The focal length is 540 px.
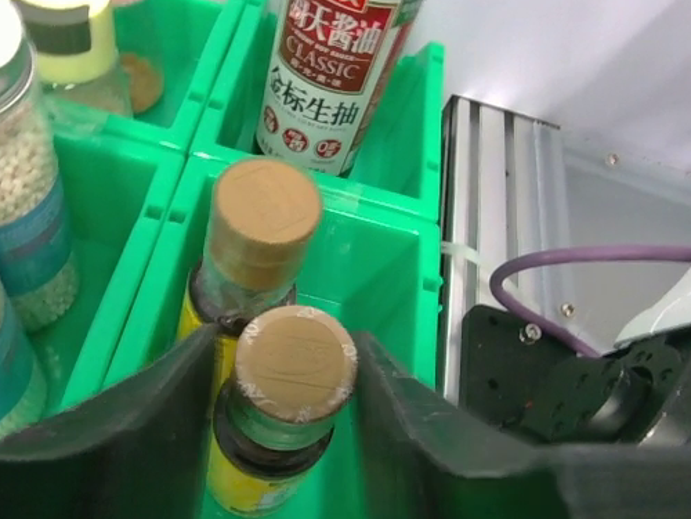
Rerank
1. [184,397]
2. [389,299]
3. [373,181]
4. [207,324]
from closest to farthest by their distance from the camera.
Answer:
1. [184,397]
2. [207,324]
3. [389,299]
4. [373,181]

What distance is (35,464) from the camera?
0.054 meters

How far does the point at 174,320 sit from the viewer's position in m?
0.221

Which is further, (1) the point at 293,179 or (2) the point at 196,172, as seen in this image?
(2) the point at 196,172

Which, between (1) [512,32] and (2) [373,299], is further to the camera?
(1) [512,32]

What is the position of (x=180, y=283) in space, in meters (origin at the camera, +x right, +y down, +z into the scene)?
(-0.068, 0.010, 0.219)

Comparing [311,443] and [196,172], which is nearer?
[311,443]

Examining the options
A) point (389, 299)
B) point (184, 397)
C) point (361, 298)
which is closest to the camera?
point (184, 397)

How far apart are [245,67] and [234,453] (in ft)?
0.698

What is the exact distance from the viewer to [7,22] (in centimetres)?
15.2

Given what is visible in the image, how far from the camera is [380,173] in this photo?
353mm

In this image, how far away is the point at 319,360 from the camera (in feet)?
0.384

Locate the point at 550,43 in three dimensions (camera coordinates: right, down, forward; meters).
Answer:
(0.146, -0.153, 0.399)

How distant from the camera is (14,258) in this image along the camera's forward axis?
19.7 cm

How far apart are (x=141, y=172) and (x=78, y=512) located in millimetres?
192

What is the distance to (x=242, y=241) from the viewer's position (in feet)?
0.447

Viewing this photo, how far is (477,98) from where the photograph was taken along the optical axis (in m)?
0.443

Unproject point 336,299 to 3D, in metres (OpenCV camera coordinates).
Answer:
(-0.005, 0.023, 0.304)

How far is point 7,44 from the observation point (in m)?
0.148

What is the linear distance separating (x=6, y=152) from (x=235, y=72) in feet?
0.445

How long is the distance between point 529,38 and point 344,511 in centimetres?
34.0

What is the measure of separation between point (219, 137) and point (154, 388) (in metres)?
0.177

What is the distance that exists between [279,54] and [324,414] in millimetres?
204
